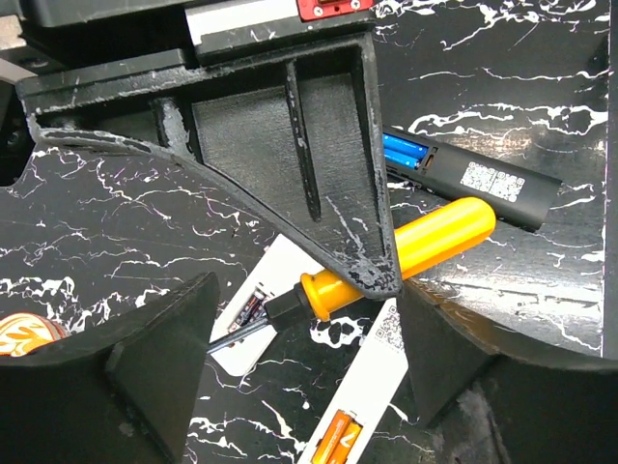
camera distance: the point at (515,240) less than the point at (75,111)? Return a boolean. -> false
camera distance: the point at (345,111) less than the point at (356,442)? Return a boolean. -> true
camera distance: the point at (567,69) less than the point at (141,361)? Return a boolean. -> false
Could you estimate how far the point at (495,277) is from the camera in meters? -> 0.276
Distance of the point at (75,111) relative to the point at (356,442) in meters? -> 0.261
How far is the point at (141,361) located from the point at (345,111) in meters? -> 0.091
